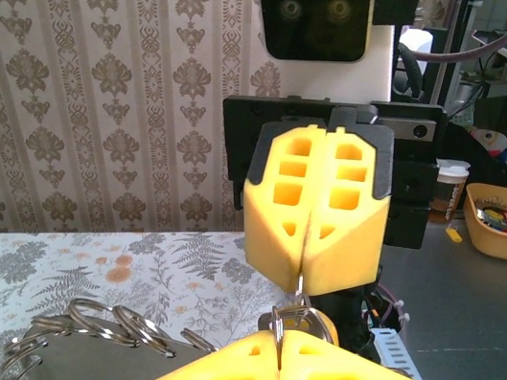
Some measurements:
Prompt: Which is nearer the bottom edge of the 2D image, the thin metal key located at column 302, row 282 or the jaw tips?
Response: The jaw tips.

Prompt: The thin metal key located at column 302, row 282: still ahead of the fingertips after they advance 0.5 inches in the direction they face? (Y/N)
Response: Y.

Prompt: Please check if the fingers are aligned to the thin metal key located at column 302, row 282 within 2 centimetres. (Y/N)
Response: Y.

